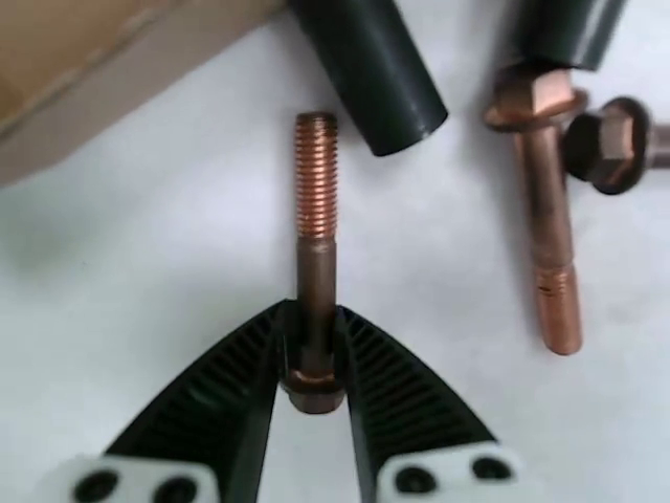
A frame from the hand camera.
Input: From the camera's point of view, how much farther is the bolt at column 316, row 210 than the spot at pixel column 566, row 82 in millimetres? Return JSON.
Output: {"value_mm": 20}
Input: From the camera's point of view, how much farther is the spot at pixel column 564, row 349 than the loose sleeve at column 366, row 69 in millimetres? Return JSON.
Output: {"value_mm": 31}
